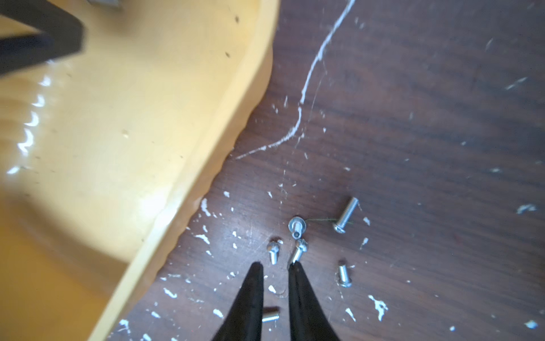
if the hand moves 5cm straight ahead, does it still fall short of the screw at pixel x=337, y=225 No.
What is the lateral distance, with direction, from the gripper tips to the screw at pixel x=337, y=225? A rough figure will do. 4cm to the right.
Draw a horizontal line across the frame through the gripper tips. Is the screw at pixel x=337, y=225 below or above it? Above.
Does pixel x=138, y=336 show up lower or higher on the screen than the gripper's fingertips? Lower.
